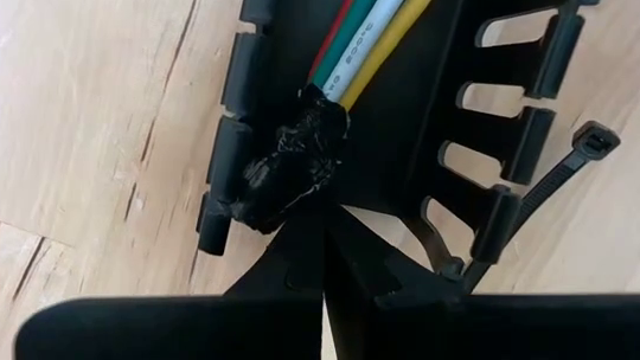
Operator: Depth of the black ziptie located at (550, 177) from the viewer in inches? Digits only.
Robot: 4.0
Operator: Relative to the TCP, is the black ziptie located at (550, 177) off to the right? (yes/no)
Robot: yes
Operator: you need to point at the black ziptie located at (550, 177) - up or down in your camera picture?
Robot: up
